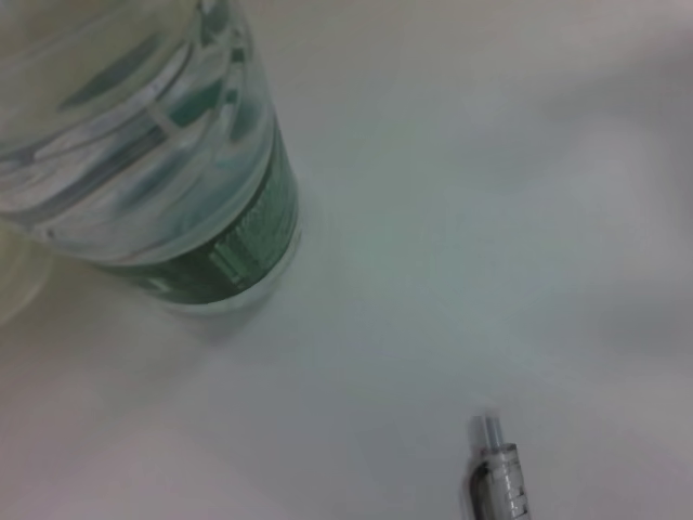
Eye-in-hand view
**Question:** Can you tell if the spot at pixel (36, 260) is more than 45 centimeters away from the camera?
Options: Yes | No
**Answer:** No

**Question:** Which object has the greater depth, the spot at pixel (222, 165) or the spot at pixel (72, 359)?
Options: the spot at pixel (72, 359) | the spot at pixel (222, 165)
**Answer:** the spot at pixel (72, 359)

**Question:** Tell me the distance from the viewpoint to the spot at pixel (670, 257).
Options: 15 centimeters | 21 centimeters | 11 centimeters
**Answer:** 21 centimeters

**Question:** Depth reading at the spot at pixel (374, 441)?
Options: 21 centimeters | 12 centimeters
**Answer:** 21 centimeters

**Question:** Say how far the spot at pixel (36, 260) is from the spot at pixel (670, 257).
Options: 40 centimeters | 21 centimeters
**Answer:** 21 centimeters

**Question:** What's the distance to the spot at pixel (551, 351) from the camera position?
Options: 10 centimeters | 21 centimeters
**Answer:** 21 centimeters

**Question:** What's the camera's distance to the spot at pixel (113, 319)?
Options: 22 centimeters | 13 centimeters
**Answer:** 22 centimeters

